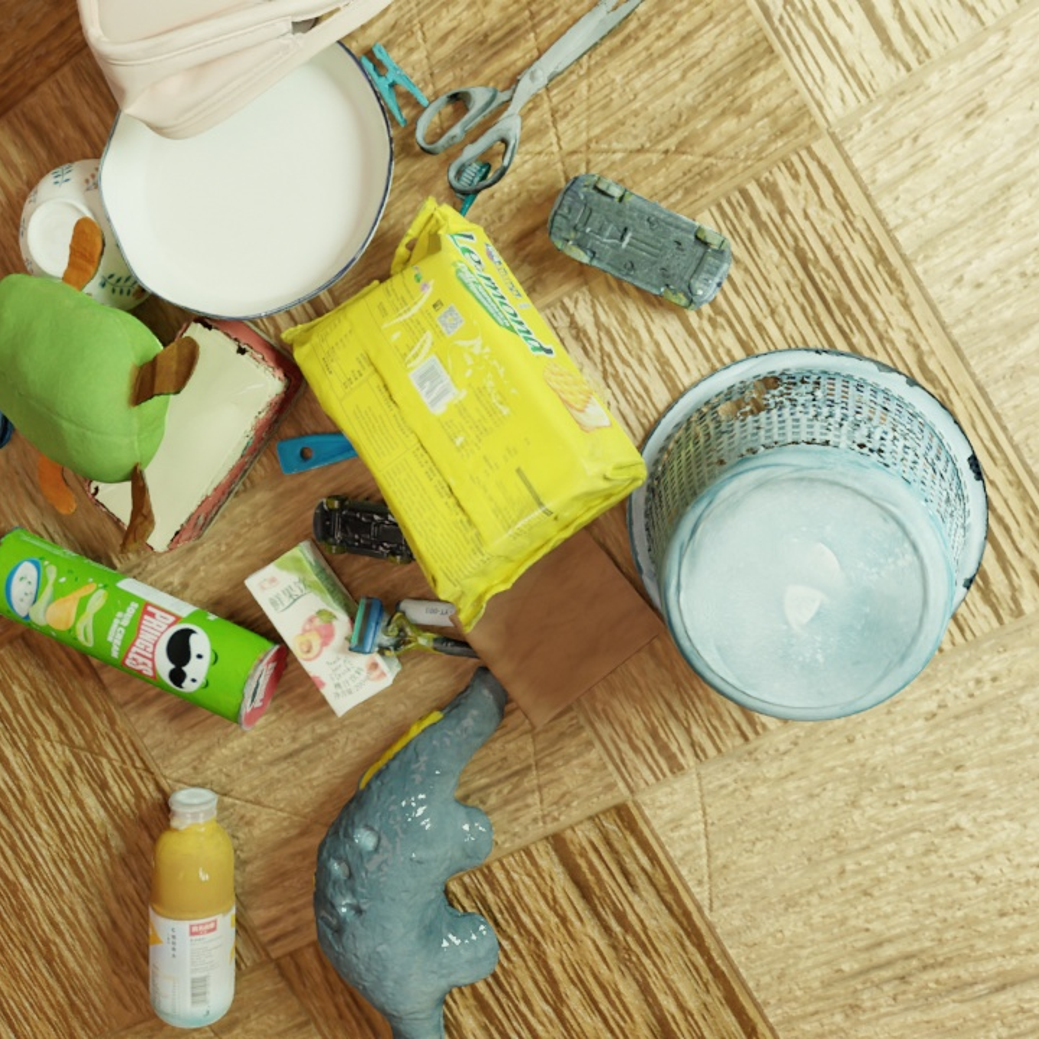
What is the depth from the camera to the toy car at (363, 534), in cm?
95.2
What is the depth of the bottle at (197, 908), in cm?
104.9
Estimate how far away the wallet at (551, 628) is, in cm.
91.7
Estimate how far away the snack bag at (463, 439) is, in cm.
86.0
